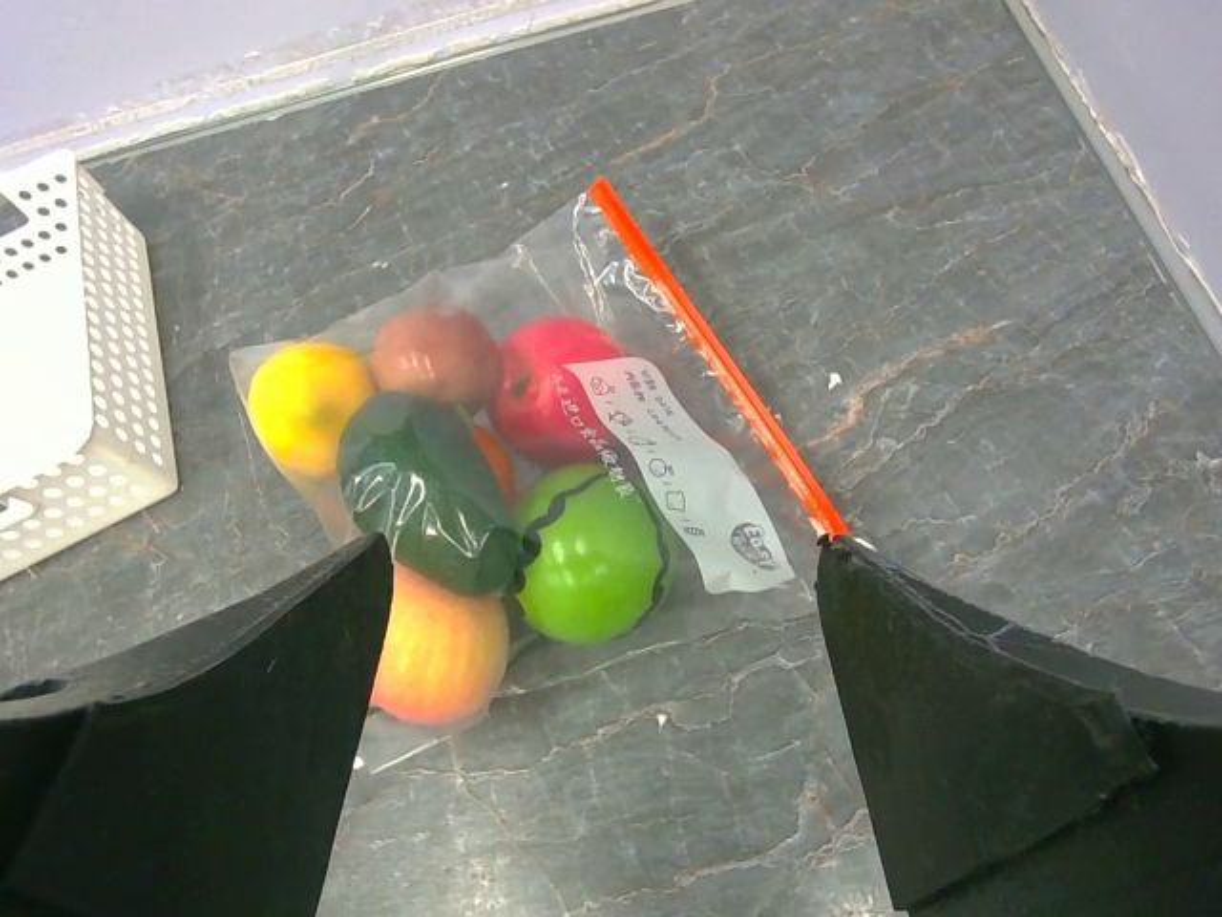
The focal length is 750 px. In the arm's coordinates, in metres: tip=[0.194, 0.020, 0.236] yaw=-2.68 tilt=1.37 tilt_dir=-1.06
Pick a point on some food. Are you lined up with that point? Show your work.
Food: at (600, 572)
Going straight down, the gripper lands at: (719, 716)
Error right in the picture ≈ -0.039 m
Error up in the picture ≈ 0.049 m
Picture right, in the arm's axes = (cos(yaw), sin(yaw)) = (cos(-2.68), sin(-2.68)) = (-0.895, -0.445)
Picture up, in the arm's axes = (-sin(yaw), cos(yaw)) = (0.445, -0.895)
Move = error right * picture right + error up * picture up = -0.039 * (-0.895, -0.445) + 0.049 * (0.445, -0.895) = (0.057, -0.027) m
New position = tip + move = (0.194, 0.020) + (0.057, -0.027) = (0.251, -0.007) m
Distance to move = sqrt(0.057^2 + (-0.027)^2) = 0.063 m
Lined up (within 0.02 m)? 0.063 >= 0.02, so no
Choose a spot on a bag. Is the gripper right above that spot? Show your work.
Bag: at (587, 495)
Going straight down, the gripper lands at: (719, 716)
Error right in the picture ≈ -0.044 m
Error up in the picture ≈ 0.082 m
Picture right, in the arm's axes = (cos(yaw), sin(yaw)) = (cos(-2.68), sin(-2.68)) = (-0.895, -0.445)
Picture up, in the arm's axes = (-sin(yaw), cos(yaw)) = (0.445, -0.895)
Move = error right * picture right + error up * picture up = -0.044 * (-0.895, -0.445) + 0.082 * (0.445, -0.895) = (0.076, -0.054) m
New position = tip + move = (0.194, 0.020) + (0.076, -0.054) = (0.270, -0.034) m
Distance to move = sqrt(0.076^2 + (-0.054)^2) = 0.093 m
Lined up (within 0.02 m)? 0.093 >= 0.02, so no
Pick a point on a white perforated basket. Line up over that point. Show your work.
White perforated basket: at (86, 447)
Going straight down, the gripper lands at: (719, 716)
Error right in the picture ≈ -0.331 m
Error up in the picture ≈ 0.141 m
Picture right, in the arm's axes = (cos(yaw), sin(yaw)) = (cos(-2.68), sin(-2.68)) = (-0.895, -0.445)
Picture up, in the arm's axes = (-sin(yaw), cos(yaw)) = (0.445, -0.895)
Move = error right * picture right + error up * picture up = -0.331 * (-0.895, -0.445) + 0.141 * (0.445, -0.895) = (0.359, 0.021) m
New position = tip + move = (0.194, 0.020) + (0.359, 0.021) = (0.553, 0.041) m
Distance to move = sqrt(0.359^2 + 0.021^2) = 0.360 m
Lined up already (within 0.02 m)? 0.360 >= 0.02, so no
